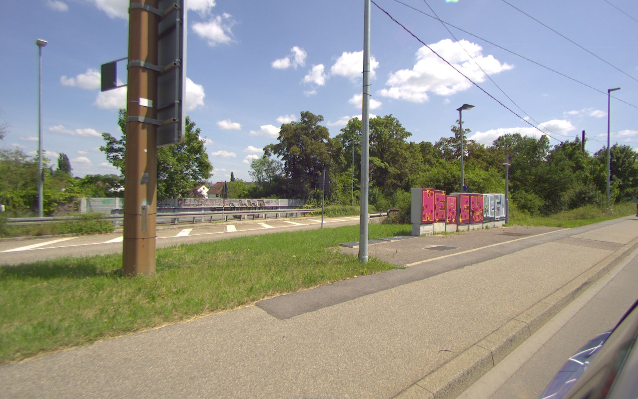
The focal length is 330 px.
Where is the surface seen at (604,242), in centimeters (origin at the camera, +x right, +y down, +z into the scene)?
(865, 134, 986)

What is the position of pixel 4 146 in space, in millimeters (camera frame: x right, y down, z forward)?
(-21342, -3233, 22679)

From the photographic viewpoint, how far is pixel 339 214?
34980 mm

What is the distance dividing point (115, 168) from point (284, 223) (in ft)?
36.6

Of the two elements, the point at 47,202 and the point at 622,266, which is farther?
the point at 47,202

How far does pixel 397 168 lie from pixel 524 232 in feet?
114

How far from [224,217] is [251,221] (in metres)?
2.09

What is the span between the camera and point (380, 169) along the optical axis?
49000 millimetres

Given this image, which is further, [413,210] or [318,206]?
[318,206]

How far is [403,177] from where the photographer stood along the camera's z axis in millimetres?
47729

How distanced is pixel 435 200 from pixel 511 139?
234 feet

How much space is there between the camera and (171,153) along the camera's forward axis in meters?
20.3

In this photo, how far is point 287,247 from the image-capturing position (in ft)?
26.9

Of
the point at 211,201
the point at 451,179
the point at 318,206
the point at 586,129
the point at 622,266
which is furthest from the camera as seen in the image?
the point at 586,129

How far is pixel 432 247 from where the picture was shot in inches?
313

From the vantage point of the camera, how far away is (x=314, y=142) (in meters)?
31.0

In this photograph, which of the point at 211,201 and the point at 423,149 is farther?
the point at 423,149

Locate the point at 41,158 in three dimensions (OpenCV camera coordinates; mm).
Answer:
(-13039, -1710, 15754)

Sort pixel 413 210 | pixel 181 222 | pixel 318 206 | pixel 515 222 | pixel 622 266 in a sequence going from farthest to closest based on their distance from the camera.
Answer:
1. pixel 318 206
2. pixel 181 222
3. pixel 515 222
4. pixel 413 210
5. pixel 622 266

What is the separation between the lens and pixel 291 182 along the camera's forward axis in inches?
1261

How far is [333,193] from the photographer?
36.5 metres

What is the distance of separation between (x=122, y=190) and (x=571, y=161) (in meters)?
46.9

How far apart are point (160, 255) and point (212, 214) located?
1491 cm
